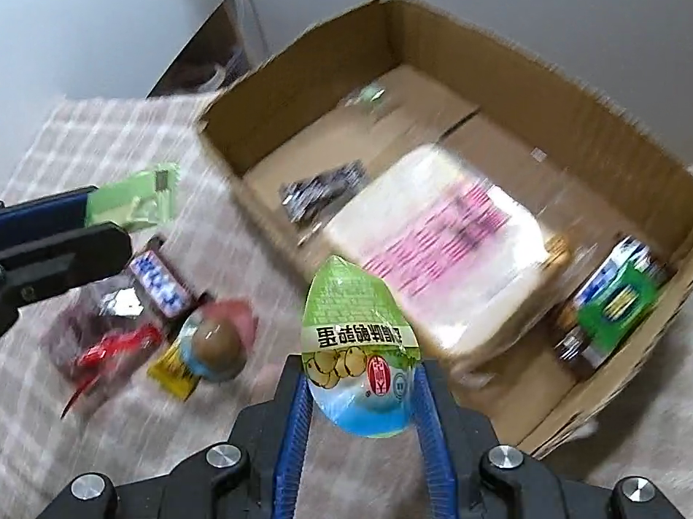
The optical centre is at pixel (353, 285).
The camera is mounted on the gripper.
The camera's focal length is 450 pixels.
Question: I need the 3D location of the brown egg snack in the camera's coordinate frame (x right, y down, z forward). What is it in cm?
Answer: [-8.0, 4.9, 22.9]

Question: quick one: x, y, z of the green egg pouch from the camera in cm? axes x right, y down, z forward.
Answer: [0.1, 2.6, 10.9]

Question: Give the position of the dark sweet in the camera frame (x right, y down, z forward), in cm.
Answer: [-2.4, -4.0, 26.2]

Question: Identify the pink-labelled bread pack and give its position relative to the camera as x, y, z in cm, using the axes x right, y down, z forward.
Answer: [3.9, -0.3, 20.2]

